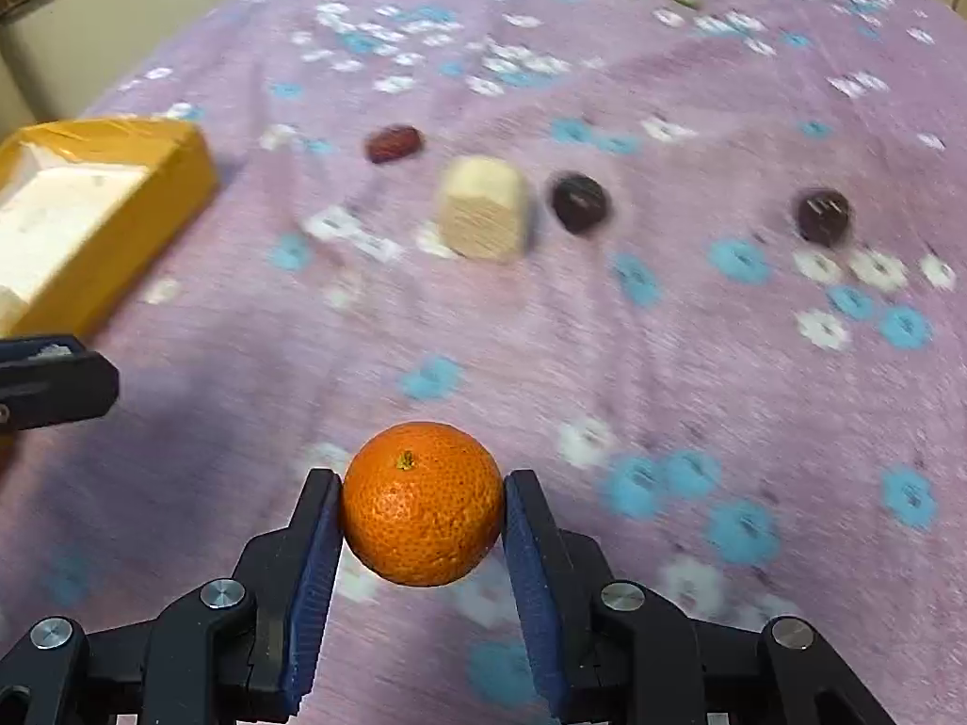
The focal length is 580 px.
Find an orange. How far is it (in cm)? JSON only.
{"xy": [422, 495], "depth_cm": 10.6}
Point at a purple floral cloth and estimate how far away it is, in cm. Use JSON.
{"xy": [878, 440], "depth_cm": 14.4}
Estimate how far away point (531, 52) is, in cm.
35.3
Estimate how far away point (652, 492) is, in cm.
15.6
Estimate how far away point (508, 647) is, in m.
0.137
